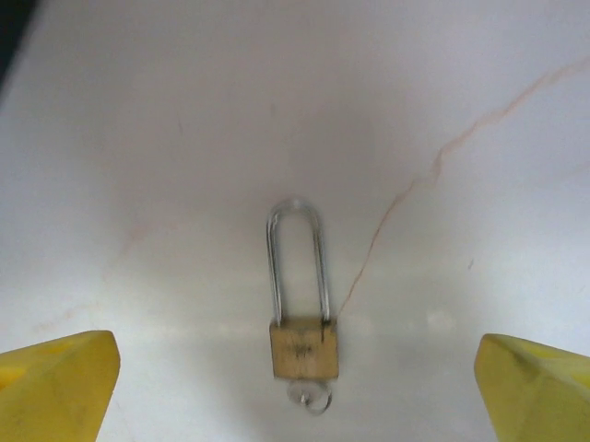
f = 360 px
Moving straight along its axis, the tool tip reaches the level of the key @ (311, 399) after 51 mm.
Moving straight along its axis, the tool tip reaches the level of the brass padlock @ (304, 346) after 51 mm.
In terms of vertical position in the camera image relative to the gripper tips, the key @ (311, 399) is further down.
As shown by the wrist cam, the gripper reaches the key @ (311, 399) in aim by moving down.
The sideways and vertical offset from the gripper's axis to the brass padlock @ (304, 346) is 3 mm right and 51 mm down.
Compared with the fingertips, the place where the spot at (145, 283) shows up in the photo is higher.
